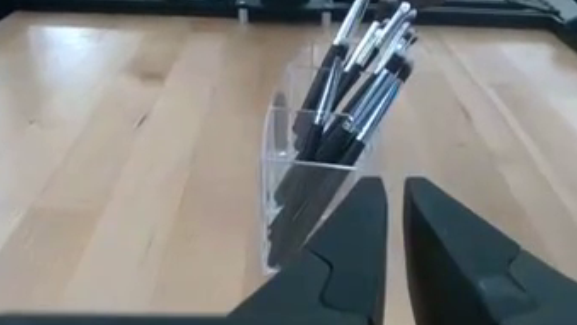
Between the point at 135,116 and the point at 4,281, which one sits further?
the point at 135,116

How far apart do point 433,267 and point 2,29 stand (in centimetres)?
66.1

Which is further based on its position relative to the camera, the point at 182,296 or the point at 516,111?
the point at 516,111

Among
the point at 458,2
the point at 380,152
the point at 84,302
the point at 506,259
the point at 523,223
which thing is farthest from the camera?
the point at 458,2

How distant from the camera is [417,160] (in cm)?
43.0

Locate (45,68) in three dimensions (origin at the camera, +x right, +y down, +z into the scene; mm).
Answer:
(-234, -91, 545)

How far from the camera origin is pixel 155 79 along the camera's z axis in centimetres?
53.4

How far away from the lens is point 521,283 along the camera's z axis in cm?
6.4

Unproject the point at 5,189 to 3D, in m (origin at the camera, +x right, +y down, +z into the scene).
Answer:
(-0.187, 0.017, 0.385)

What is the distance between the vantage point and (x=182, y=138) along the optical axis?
44.3cm

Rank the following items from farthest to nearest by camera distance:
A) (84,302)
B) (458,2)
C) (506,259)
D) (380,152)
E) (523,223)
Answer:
(458,2), (380,152), (523,223), (84,302), (506,259)

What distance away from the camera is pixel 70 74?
536mm

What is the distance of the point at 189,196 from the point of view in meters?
0.38

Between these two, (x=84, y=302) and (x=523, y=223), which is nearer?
(x=84, y=302)

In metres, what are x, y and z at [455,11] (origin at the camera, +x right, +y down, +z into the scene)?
(0.222, -0.201, 0.705)

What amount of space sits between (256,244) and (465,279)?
0.926 ft

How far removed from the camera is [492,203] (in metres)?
0.39

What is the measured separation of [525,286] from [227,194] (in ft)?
1.08

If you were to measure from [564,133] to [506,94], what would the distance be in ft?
0.26

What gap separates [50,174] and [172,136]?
0.09 meters

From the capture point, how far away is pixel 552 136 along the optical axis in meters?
0.47

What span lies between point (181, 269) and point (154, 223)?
0.05 metres

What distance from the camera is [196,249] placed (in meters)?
0.34
